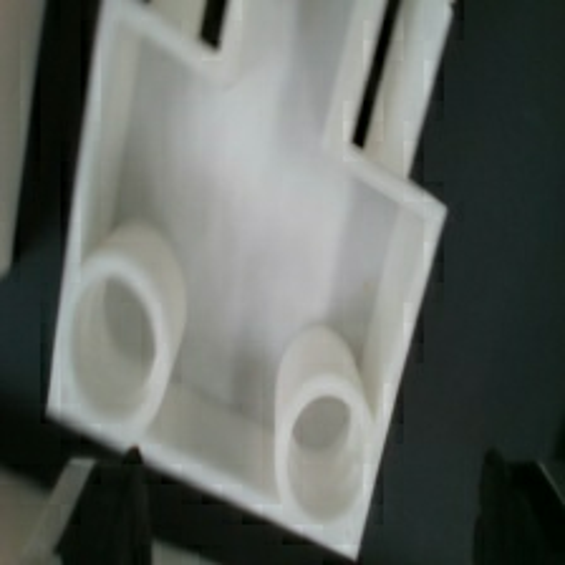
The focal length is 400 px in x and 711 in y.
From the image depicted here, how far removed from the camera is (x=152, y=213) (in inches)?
5.54

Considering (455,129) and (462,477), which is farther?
(462,477)

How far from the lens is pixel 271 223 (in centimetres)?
14.3

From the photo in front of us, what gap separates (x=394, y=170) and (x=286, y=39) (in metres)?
0.044

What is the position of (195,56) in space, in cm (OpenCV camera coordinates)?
(-2.5, -3.4, 10.9)

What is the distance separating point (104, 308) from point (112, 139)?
3.6 cm

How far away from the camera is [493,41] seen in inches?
5.47

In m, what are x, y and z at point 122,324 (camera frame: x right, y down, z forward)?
(-0.060, 0.010, 0.146)

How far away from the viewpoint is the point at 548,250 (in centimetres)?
15.2

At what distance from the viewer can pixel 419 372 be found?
15.7cm

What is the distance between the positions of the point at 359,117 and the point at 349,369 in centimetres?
4.9

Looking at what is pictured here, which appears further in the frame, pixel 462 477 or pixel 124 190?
pixel 462 477

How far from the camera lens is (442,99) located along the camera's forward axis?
5.56 inches

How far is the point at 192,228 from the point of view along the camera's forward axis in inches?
5.60

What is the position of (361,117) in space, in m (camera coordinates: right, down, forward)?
(0.026, -0.031, 0.138)

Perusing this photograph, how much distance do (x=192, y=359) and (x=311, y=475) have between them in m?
0.050

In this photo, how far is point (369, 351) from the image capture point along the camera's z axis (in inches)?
5.71

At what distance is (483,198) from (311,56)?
7.0 cm

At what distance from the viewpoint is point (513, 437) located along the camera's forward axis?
163 mm

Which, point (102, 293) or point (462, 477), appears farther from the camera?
point (462, 477)
